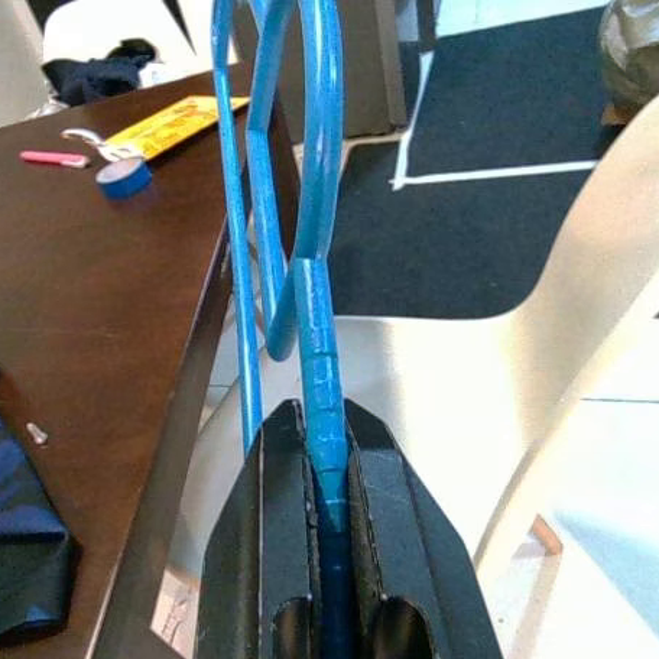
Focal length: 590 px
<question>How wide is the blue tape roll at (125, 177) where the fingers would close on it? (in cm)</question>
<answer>5.0</answer>
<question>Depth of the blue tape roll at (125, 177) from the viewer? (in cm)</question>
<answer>57.2</answer>
